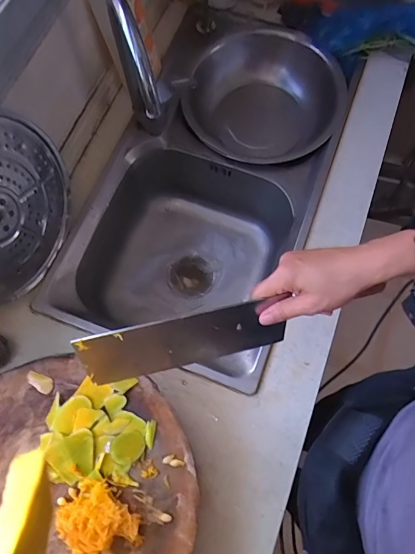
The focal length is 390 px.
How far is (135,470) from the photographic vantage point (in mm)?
501

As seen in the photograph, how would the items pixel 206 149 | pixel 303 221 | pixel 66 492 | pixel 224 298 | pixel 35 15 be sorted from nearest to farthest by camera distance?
pixel 66 492 → pixel 35 15 → pixel 303 221 → pixel 206 149 → pixel 224 298

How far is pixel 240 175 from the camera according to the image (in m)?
0.807

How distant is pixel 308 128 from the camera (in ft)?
3.462

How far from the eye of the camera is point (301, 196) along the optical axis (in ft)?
2.453

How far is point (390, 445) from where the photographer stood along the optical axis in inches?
16.23

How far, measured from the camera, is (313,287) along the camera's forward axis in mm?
378

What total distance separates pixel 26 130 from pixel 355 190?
57.5cm

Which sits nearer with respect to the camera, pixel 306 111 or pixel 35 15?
pixel 35 15

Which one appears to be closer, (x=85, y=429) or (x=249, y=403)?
(x=85, y=429)

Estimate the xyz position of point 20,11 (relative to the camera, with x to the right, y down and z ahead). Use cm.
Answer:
(-25.3, -35.9, 53.0)

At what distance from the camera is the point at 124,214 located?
904mm

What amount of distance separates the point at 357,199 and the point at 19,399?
2.127 feet

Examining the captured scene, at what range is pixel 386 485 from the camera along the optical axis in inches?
15.53

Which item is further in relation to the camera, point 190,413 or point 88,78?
point 88,78

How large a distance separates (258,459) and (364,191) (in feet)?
1.665

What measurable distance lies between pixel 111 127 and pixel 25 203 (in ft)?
0.914

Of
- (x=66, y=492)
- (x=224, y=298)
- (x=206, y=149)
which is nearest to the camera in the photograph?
(x=66, y=492)

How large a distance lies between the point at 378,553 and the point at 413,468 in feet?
0.354

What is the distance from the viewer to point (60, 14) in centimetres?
60.9

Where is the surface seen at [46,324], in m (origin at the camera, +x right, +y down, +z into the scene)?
(-0.278, 0.083, 0.673)

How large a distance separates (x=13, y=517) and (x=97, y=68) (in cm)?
73.4

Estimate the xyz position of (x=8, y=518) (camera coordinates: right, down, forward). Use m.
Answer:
(-0.173, 0.210, 0.336)
